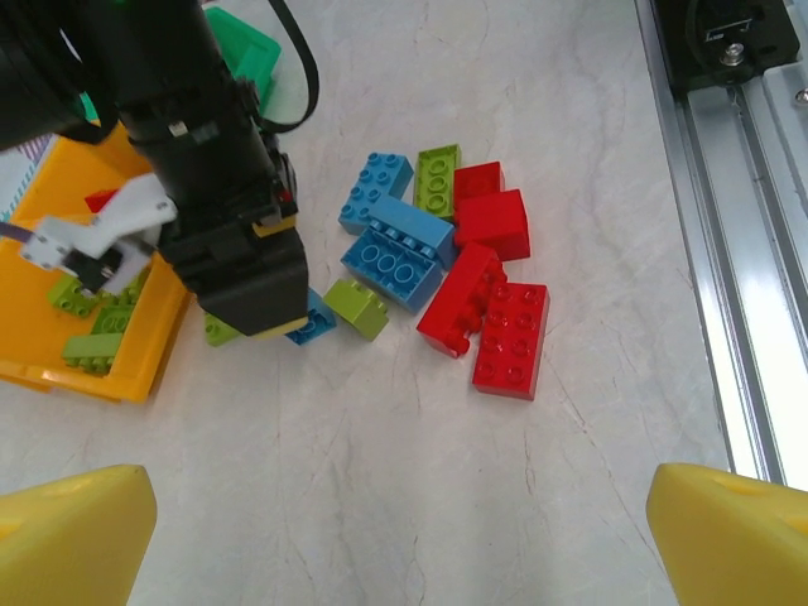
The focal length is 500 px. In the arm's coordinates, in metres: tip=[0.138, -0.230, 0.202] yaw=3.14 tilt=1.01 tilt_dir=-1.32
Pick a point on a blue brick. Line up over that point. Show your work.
Blue brick: pixel (385, 173)
Going straight down, the gripper lands at: (541, 545)
Gap right in the picture ≈ -0.072 m
Gap up in the picture ≈ 0.248 m
Picture right, in the arm's axes = (cos(yaw), sin(yaw)) = (cos(3.14), sin(3.14)) = (-1.000, 0.002)
Picture up, in the arm's axes = (-sin(yaw), cos(yaw)) = (-0.002, -1.000)
Move = gap right · picture right + gap up · picture up = -0.072 · (-1.000, 0.002) + 0.248 · (-0.002, -1.000) = (0.072, -0.248) m
Goal = tip + move = (0.138, -0.230) + (0.072, -0.248) = (0.210, -0.478) m
Length of the move = √(0.072² + (-0.248)²) = 0.258 m
Already lined up (within 0.02 m)? 0.258 ≥ 0.02, so no
